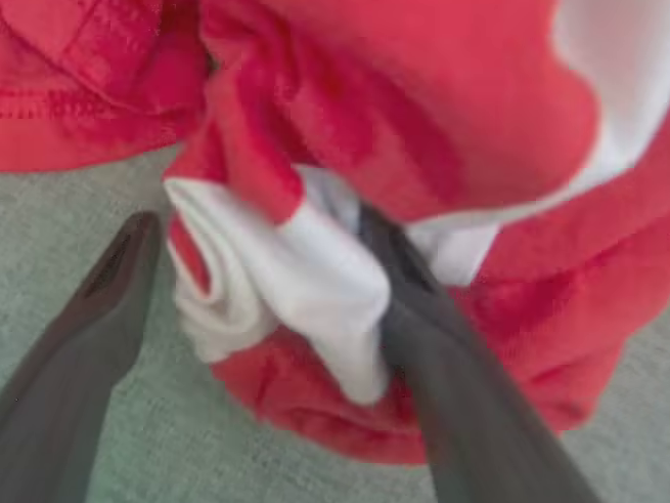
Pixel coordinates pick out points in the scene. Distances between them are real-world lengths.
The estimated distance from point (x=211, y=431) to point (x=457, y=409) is fifty-six millimetres.
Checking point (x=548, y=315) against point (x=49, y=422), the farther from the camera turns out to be point (x=548, y=315).
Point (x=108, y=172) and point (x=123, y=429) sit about fifty-six millimetres from each other.
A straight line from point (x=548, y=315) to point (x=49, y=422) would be eighty-eight millimetres long.
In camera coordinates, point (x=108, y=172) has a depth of one hundred seven millimetres.
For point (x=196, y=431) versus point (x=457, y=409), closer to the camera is point (x=457, y=409).
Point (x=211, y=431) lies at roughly one hundred seven millimetres from the camera.
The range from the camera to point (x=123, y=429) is one hundred two millimetres.
